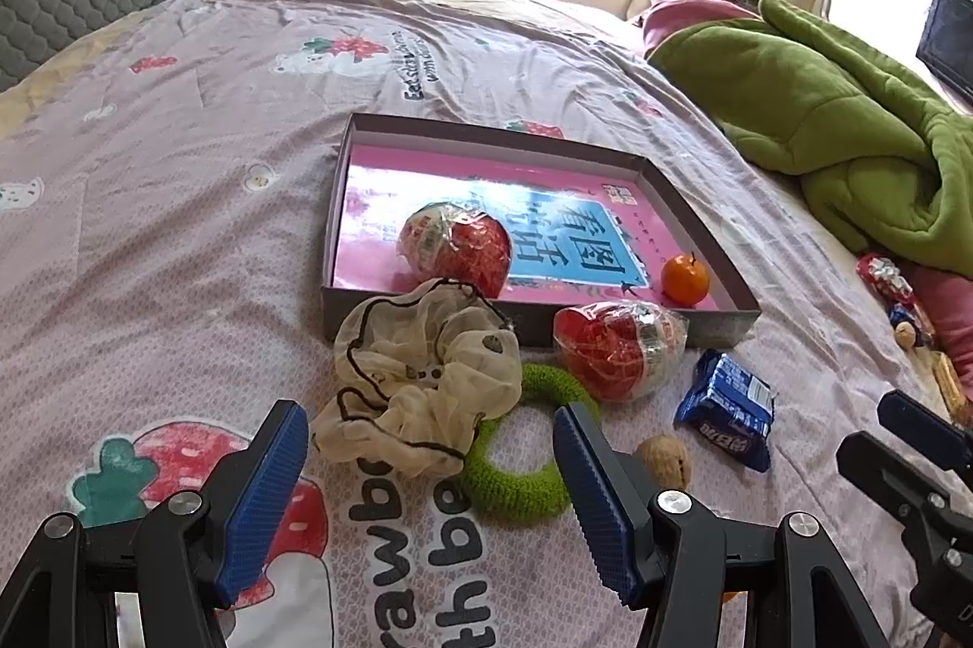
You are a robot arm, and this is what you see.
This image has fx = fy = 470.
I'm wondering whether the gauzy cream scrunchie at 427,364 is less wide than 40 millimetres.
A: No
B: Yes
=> A
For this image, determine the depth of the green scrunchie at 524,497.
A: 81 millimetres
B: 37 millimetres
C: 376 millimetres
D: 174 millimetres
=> D
